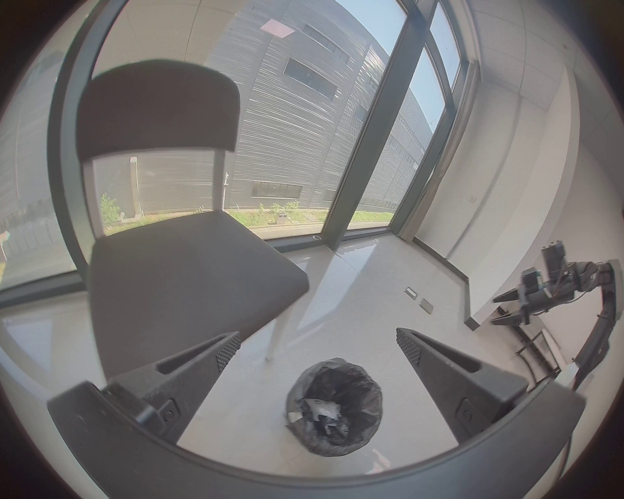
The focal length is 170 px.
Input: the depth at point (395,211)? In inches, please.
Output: 88.5 inches.
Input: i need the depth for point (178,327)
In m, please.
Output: 0.172 meters.
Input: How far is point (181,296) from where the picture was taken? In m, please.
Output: 0.207 meters.
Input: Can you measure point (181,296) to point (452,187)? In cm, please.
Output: 294.6 centimeters.
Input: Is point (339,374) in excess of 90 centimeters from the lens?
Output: No.
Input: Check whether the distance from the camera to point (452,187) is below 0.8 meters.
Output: No.
